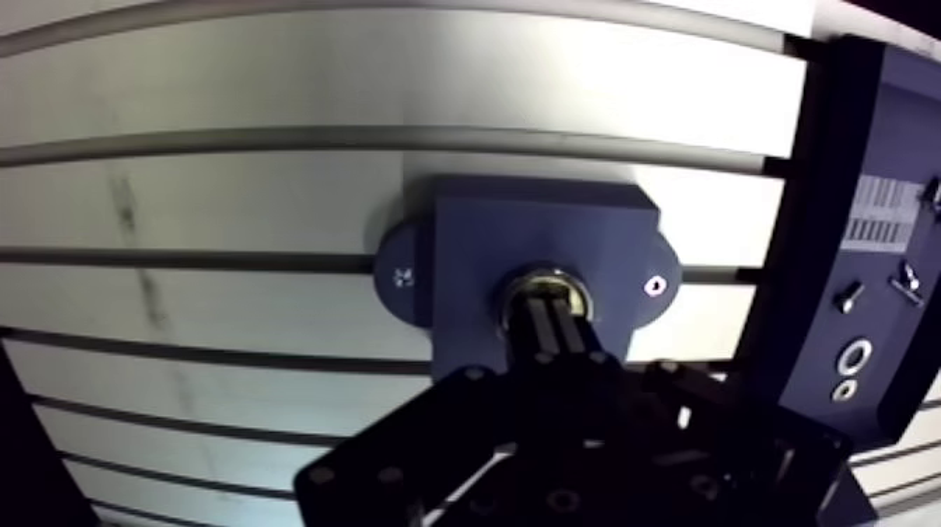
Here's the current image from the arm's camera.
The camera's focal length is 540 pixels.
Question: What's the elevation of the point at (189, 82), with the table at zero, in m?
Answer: 0.000

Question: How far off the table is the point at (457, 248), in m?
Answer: 0.025

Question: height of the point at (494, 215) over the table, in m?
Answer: 0.025

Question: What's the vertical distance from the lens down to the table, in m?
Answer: 0.181

